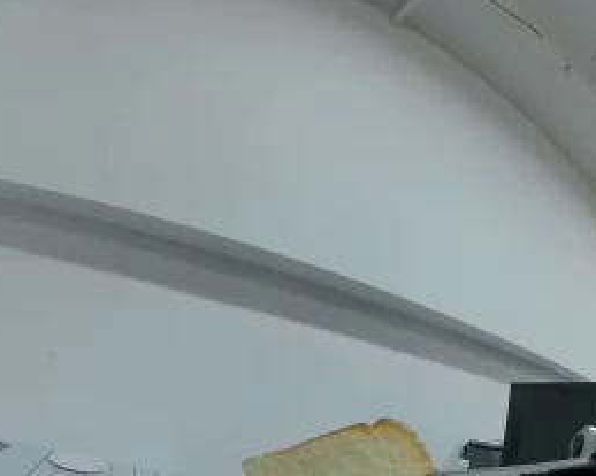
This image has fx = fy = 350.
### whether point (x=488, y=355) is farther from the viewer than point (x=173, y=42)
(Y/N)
Y

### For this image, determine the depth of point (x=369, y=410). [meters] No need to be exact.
1.1m

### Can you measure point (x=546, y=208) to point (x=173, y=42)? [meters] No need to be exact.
1.8m

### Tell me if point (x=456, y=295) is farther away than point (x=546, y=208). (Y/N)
N

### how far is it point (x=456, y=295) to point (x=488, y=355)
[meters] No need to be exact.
0.4m

